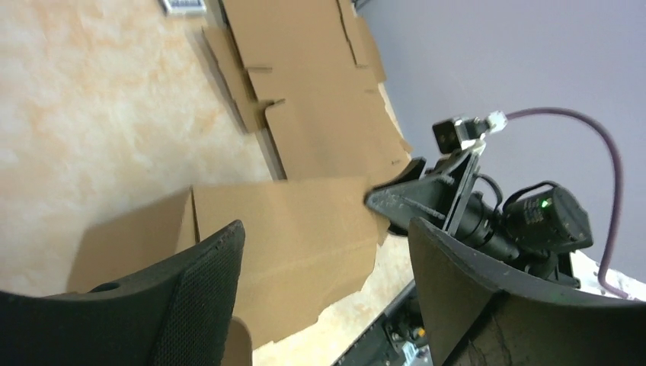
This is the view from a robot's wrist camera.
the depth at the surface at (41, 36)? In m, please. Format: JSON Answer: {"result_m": 0.385}
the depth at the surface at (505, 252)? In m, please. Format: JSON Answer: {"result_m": 0.369}
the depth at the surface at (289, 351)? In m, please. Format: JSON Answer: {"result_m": 0.512}
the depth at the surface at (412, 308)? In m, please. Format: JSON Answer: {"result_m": 0.701}
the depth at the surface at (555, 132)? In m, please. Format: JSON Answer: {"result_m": 0.715}
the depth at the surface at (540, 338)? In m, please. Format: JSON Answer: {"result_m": 0.057}
